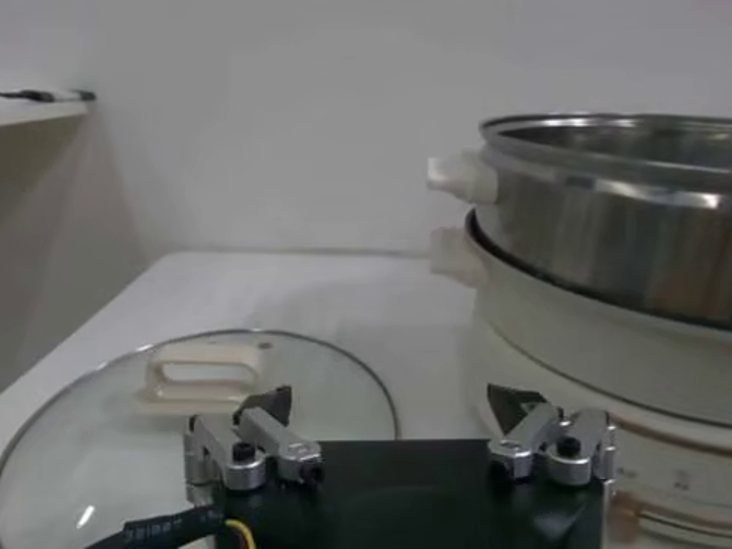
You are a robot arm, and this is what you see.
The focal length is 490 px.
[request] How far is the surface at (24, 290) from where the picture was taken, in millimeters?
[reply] Its depth is about 800 mm.
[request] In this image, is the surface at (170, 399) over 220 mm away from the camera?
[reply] yes
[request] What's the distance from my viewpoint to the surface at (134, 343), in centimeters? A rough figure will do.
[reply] The camera is 50 cm from the surface at (134, 343).
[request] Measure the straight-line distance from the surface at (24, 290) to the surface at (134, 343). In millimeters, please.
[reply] Close to 448 mm.
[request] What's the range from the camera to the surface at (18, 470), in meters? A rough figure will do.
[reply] The depth is 0.34 m.
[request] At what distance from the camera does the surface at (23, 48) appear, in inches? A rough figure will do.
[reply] The camera is 26 in from the surface at (23, 48).
